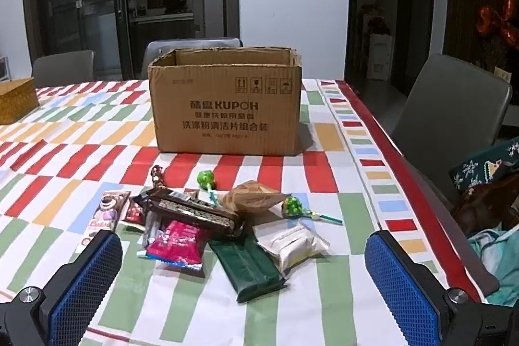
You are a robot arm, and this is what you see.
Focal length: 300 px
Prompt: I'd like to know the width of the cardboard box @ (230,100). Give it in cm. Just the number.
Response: 23.0

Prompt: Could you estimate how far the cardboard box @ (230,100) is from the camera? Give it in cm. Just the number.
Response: 43.9

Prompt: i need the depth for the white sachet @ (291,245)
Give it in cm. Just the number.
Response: 28.0

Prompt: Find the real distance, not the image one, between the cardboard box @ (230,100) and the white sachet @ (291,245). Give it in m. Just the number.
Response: 0.240

